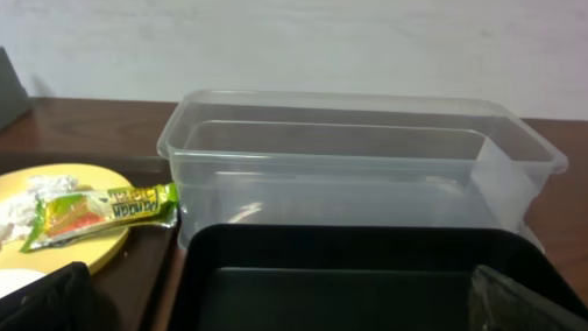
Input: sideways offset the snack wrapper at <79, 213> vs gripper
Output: Something like 6.7in to the left.
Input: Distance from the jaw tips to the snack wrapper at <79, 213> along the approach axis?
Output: About 8.1in.
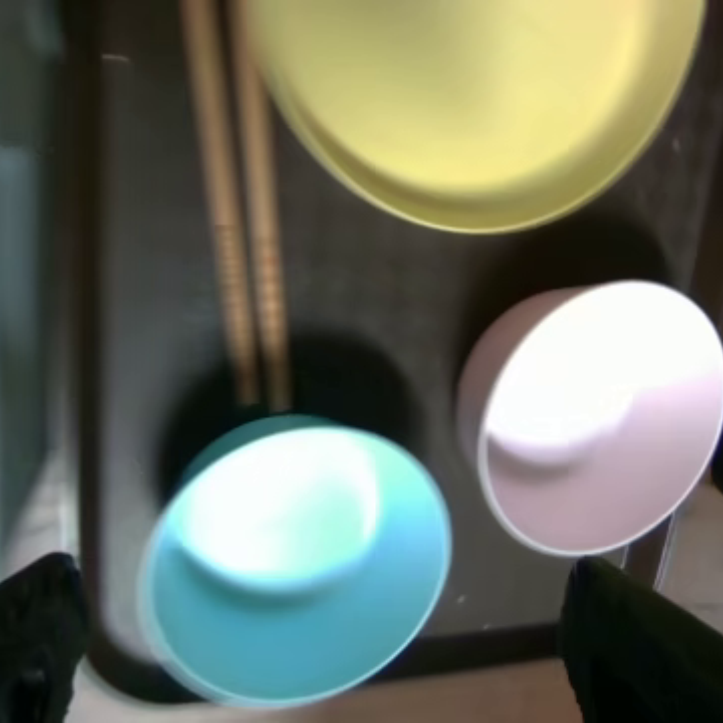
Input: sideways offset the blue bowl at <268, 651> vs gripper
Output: Something like 0.8in to the left.
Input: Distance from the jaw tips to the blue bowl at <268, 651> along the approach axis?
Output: About 4.9in.
